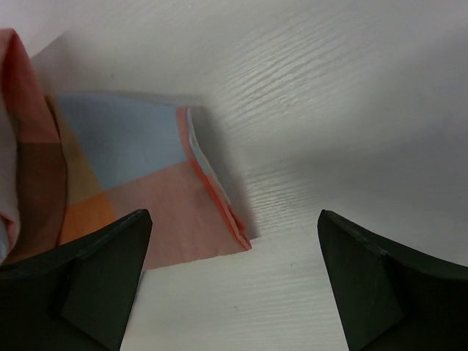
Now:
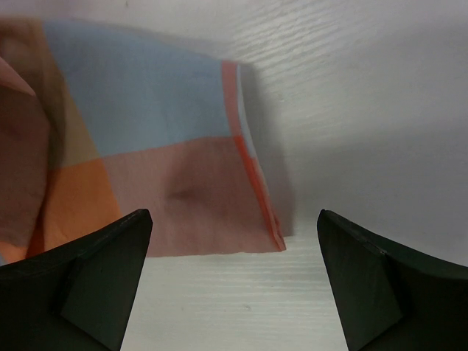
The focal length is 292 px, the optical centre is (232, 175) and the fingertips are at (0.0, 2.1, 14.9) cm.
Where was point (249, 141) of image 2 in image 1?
[204, 163]
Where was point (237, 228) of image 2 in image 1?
[210, 235]
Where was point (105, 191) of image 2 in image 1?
[109, 217]
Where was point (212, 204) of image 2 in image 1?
[186, 217]
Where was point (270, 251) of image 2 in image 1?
[239, 251]
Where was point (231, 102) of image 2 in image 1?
[184, 136]
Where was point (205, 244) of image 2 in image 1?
[188, 252]
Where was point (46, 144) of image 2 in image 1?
[63, 186]
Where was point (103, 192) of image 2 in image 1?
[107, 219]
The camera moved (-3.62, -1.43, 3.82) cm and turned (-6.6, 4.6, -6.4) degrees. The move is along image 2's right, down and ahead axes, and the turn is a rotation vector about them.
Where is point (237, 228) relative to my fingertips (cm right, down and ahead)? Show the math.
Match in image 1: (210, 235)
Lens distortion: small
Corrected for the turn = (210, 235) rotated by (6.6, -4.6, 6.4) degrees = (182, 197)
Shift in x = 182 - 237 = -55 px
Pixels from centre = 182 - 232 = -50 px
Depth = (focal length * move right - pixels from centre * move ahead) / shift = (292 * (-3.62) - (-50) * 3.82) / (-55) = (-1057.04 - (-191)) / (-55) = -866.04 / (-55) = 15.7 cm
Right of the camera = (x - centre x) * depth / focal length = (237 - 232) * 15.7 / 292 = 0.3 cm
Down from the camera = (y - centre y) * depth / focal length = (228 - 175) * 15.7 / 292 = 2.8 cm
From the fingertips = (right, down, depth) - fingertips = (0.3, 2.8, 15.7) - (0.0, 2.1, 14.9) = (0.3, 0.7, 0.8) cm
Between the fingers? maybe
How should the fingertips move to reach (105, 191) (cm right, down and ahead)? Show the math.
Match in image 1: (109, 217)
Lens distortion: small
Corrected for the turn = (109, 217) rotated by (6.6, -4.6, 6.4) degrees = (79, 168)
Shift in x = 79 - 105 = -26 px
Pixels from centre = 79 - 232 = -153 px
Depth = (focal length * move right - pixels from centre * move ahead) / shift = (292 * (-3.62) - (-153) * 3.82) / (-26) = (-1057.04 - (-584.46)) / (-26) = -472.58 / (-26) = 18.2 cm
Right of the camera = (x - centre x) * depth / focal length = (105 - 232) * 18.2 / 292 = -7.9 cm
Down from the camera = (y - centre y) * depth / focal length = (191 - 175) * 18.2 / 292 = 1.0 cm
From the fingertips = (right, down, depth) - fingertips = (-7.9, 1.0, 18.2) - (0.0, 2.1, 14.9) = (-7.9, -1.1, 3.3) cm
Between the fingers? no
